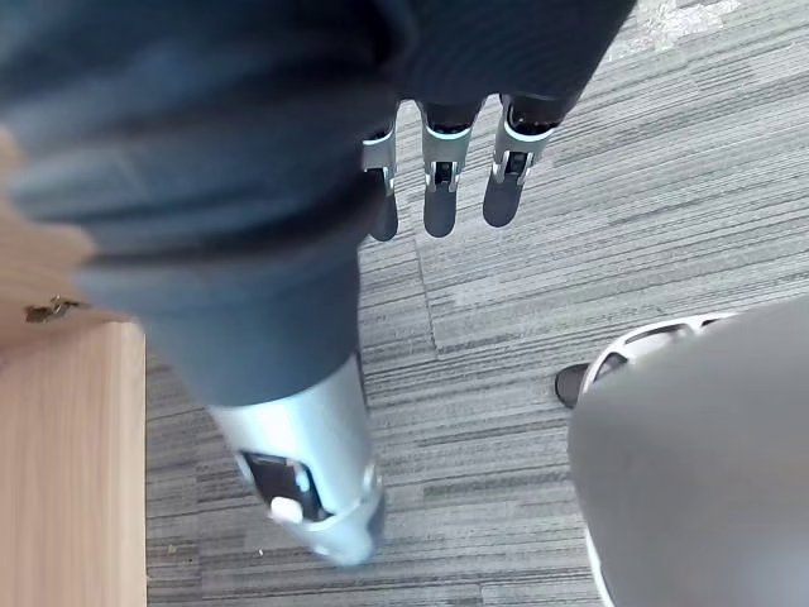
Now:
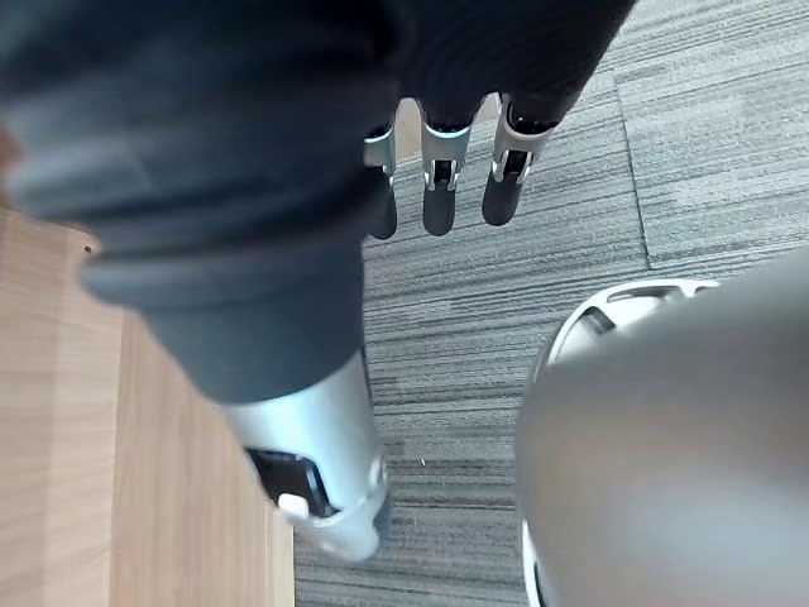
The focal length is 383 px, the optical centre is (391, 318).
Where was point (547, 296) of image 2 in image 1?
hidden
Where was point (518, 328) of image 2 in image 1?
hidden
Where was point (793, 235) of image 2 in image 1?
[540, 329]
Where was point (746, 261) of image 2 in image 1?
[507, 351]
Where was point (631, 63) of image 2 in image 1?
[420, 184]
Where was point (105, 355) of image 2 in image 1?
out of view
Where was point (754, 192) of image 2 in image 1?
[511, 294]
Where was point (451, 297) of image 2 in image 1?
hidden
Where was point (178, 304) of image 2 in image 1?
on the gripper
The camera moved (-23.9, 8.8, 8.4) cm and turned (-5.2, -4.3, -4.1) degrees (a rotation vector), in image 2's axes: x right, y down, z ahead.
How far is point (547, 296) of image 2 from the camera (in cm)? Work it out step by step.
Same point in image 1: hidden, so can't triangulate
Depth ≈ 56.6 cm
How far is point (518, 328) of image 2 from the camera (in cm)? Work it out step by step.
Same point in image 1: hidden, so can't triangulate
Depth ≈ 57.6 cm
